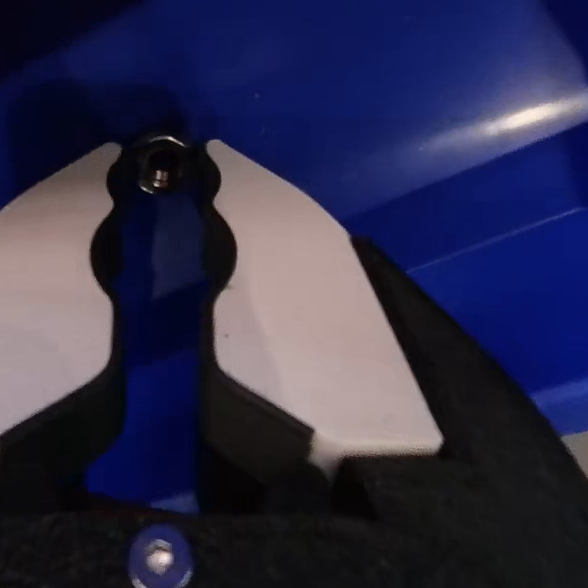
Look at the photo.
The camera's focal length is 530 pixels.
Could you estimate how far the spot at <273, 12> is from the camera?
Somewhere near 4.7 in.

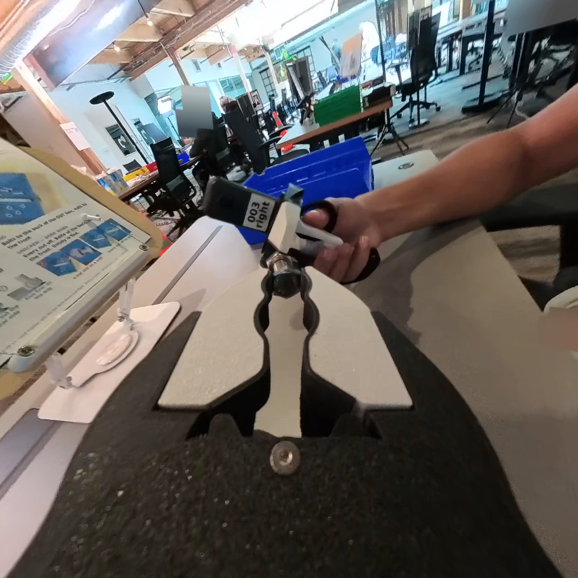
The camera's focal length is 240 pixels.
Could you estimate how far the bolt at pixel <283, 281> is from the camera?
Somewhere near 5.1 in.

